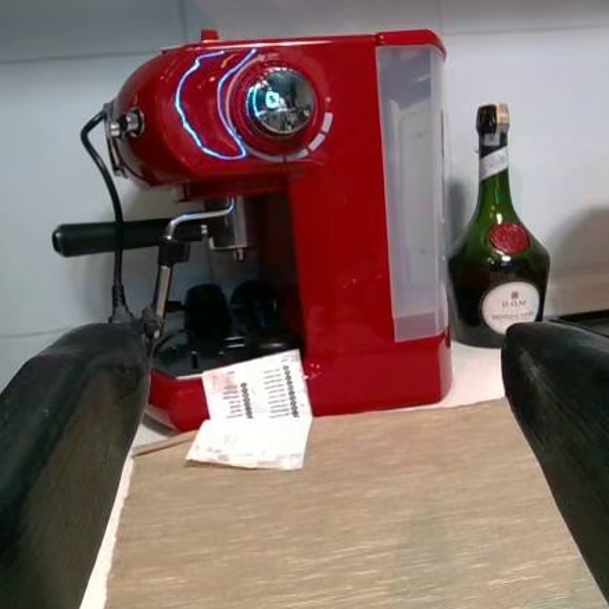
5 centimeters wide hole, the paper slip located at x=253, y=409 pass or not no
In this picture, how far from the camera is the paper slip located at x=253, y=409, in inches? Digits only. 15.7
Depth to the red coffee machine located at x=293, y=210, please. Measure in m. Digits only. 0.404
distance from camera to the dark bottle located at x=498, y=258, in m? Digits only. 0.540
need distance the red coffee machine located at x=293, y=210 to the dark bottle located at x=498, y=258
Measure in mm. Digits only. 244
